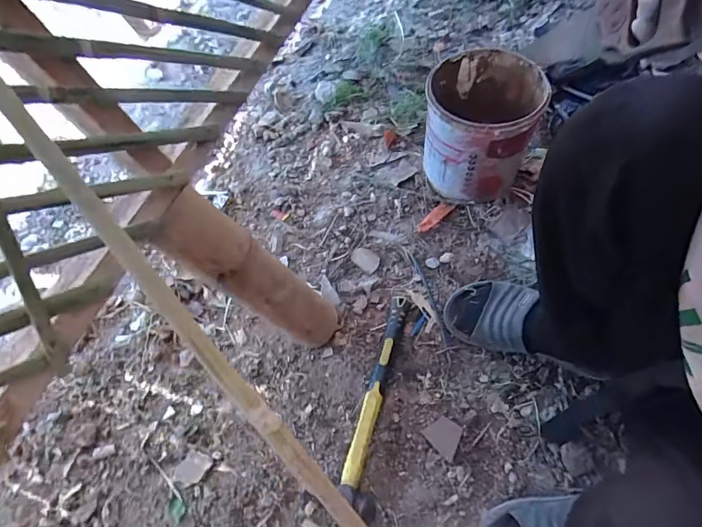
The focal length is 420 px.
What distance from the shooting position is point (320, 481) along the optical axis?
0.297 metres

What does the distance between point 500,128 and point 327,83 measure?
48.2 centimetres

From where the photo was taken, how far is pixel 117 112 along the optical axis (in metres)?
0.379

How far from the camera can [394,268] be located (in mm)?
725

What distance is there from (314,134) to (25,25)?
607mm

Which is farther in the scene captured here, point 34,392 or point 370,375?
point 370,375

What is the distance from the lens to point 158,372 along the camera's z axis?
67.4 centimetres

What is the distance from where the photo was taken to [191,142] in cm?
44.8

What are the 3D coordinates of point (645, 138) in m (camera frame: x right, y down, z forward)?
(0.198, -0.084, 0.281)

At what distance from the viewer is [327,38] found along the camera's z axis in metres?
1.044

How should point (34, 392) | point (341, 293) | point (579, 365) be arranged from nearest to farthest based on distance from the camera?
point (34, 392) < point (579, 365) < point (341, 293)

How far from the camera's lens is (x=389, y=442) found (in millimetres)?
607

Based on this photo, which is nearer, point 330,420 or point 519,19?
point 330,420

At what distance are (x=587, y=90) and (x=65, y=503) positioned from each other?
1.093 meters

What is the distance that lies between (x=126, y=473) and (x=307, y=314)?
351 mm

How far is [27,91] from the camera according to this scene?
319 mm

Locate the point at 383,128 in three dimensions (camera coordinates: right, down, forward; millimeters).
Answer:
(68, -281, 866)

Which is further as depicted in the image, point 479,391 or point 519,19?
point 519,19

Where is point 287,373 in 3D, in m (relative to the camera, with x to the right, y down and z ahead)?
(-0.101, 0.174, 0.661)

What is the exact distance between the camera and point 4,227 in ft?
1.016

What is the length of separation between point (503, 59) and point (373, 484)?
70.3 cm

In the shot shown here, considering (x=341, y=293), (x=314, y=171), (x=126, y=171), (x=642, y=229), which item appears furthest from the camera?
(x=314, y=171)

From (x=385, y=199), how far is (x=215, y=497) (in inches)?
21.87
